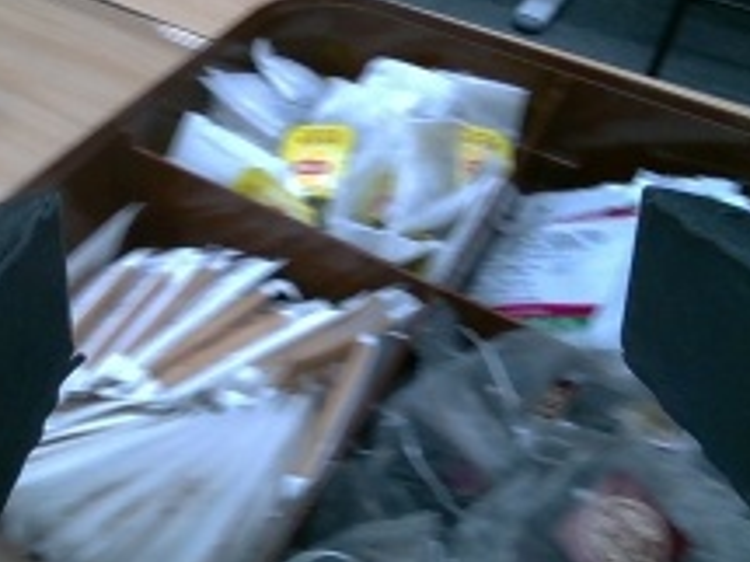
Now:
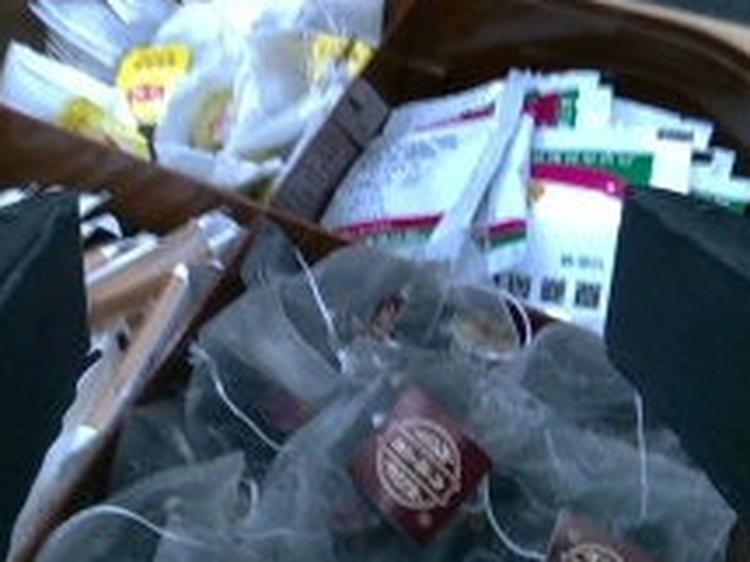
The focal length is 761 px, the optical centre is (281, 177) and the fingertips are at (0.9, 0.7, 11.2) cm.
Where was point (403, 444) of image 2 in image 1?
[608, 519]
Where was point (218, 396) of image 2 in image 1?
[406, 458]
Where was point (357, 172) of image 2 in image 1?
[500, 255]
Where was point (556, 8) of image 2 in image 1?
[687, 115]
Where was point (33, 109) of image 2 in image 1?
[211, 176]
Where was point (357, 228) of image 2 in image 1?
[510, 310]
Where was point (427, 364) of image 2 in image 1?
[612, 447]
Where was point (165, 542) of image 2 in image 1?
out of view
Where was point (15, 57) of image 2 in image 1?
[193, 126]
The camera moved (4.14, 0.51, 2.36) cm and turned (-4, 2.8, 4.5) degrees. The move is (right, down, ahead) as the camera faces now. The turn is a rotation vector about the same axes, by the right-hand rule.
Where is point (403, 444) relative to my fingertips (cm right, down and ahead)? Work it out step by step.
Match in image 1: (608, 519)
Lens distortion: small
Without the rotation = (608, 519) rotated by (4, -2.8, -4.5) degrees = (579, 427)
Disparity in x = 579 - 403 = 176 px
Pixels from centre = 579 - 281 = 298 px
Depth = (focal length * move right - pixels from centre * move ahead) / disparity = (761 * 4.14 - 298 * 2.36) / 176 = (3150.54 - 703.28) / 176 = 2447.26 / 176 = 13.9 cm
Right of the camera = (x - centre x) * depth / focal length = (403 - 281) * 13.9 / 761 = 2.2 cm
Down from the camera = (y - centre y) * depth / focal length = (444 - 177) * 13.9 / 761 = 4.9 cm
From the fingertips = (right, down, depth) - fingertips = (2.2, 4.9, 13.9) - (0.9, 0.7, 11.2) = (1.3, 4.2, 2.7) cm
Would the fingertips close on that exact spot? no
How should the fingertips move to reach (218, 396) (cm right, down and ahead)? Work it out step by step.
Match in image 1: (406, 458)
Lens distortion: small
Without the rotation = (406, 458) rotated by (4, -2.8, -4.5) degrees = (385, 388)
Disparity in x = 385 - 218 = 167 px
Pixels from centre = 385 - 281 = 104 px
Depth = (focal length * move right - pixels from centre * move ahead) / disparity = (761 * 4.14 - 104 * 2.36) / 167 = (3150.54 - 245.44) / 167 = 2905.1 / 167 = 17.4 cm
Right of the camera = (x - centre x) * depth / focal length = (218 - 281) * 17.4 / 761 = -1.4 cm
Down from the camera = (y - centre y) * depth / focal length = (396 - 177) * 17.4 / 761 = 5.0 cm
From the fingertips = (right, down, depth) - fingertips = (-1.4, 5.0, 17.4) - (0.9, 0.7, 11.2) = (-2.3, 4.3, 6.2) cm
Would the fingertips close on that exact spot? no
